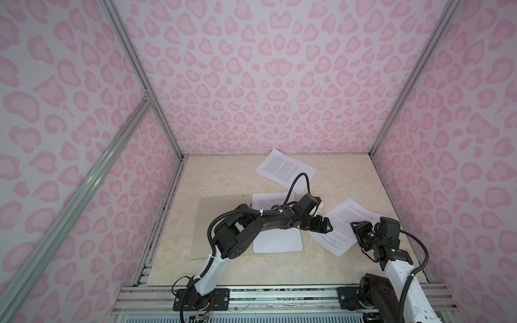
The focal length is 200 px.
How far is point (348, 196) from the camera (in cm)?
103.9
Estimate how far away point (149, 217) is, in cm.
96.9
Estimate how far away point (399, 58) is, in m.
0.855
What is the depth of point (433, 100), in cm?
82.1
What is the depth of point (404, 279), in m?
0.513
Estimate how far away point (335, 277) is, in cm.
80.9
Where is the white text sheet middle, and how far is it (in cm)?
(274, 167), 117.1 cm
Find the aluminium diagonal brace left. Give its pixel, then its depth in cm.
(69, 210), 55.2 cm
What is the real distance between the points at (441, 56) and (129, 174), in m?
1.327
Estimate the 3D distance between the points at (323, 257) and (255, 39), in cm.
93.8
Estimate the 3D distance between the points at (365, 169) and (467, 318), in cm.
70.9
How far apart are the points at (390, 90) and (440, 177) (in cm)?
45.0
